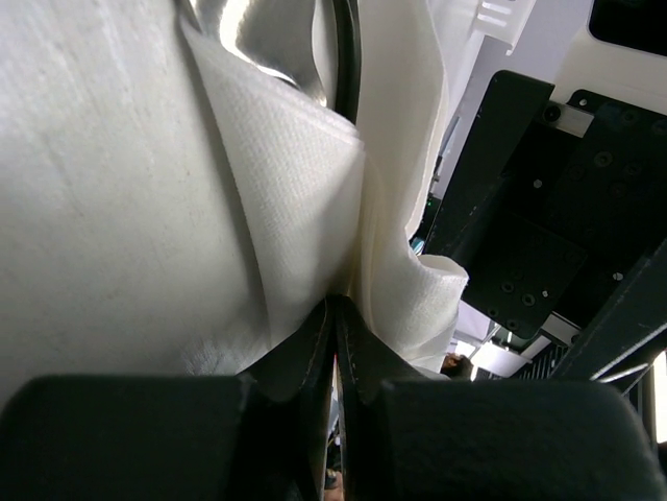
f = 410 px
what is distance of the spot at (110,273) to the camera Approx. 6.6 centimetres.
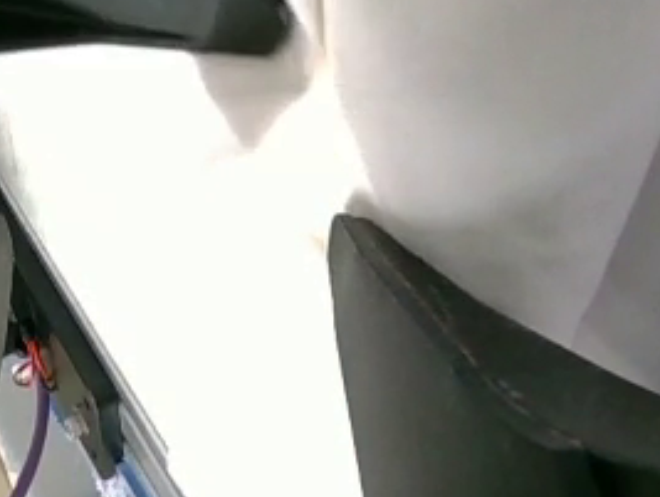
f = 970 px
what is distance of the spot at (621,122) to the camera Approx. 12.0 centimetres.
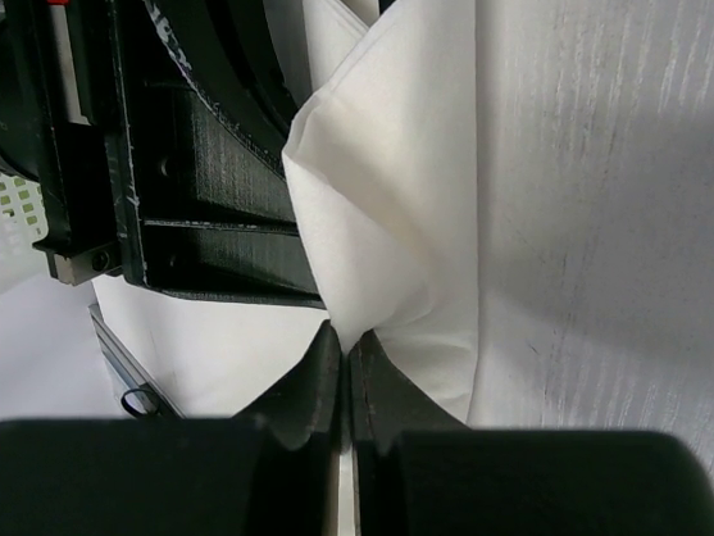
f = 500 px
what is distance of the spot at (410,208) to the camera Approx. 13.4 centimetres.
